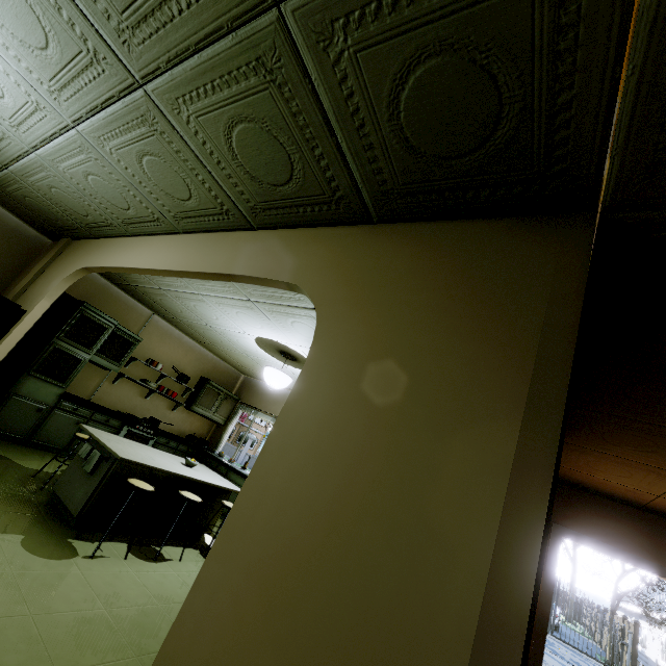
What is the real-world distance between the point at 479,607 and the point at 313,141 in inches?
72.1

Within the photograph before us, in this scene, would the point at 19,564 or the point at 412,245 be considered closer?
the point at 412,245

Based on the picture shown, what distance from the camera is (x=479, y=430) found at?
1.08 m

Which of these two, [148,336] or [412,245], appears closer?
[412,245]

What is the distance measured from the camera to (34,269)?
457 centimetres

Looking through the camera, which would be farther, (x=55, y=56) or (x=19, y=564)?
(x=19, y=564)

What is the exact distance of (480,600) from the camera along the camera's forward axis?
0.86m

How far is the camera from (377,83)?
1245 millimetres

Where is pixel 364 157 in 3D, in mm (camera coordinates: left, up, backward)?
(-147, 811, -1541)

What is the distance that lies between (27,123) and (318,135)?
255 centimetres

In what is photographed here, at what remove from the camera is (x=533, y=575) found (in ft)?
2.76

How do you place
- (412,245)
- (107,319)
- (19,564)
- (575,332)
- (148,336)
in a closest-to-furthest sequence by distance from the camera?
(575,332), (412,245), (19,564), (107,319), (148,336)

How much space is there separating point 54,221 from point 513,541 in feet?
18.6

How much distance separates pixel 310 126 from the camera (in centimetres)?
152

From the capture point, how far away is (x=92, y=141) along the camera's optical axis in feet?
7.76

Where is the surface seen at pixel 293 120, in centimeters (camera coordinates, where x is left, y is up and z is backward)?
(18, 98, -153)

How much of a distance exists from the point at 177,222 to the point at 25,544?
2966mm

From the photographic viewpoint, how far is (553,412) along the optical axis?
1.01 meters

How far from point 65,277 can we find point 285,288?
344cm

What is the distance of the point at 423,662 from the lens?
845 mm

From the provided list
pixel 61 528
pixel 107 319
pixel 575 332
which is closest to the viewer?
pixel 575 332

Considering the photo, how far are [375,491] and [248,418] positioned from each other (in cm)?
4283

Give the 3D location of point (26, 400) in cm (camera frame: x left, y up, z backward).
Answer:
(455, -100, -495)
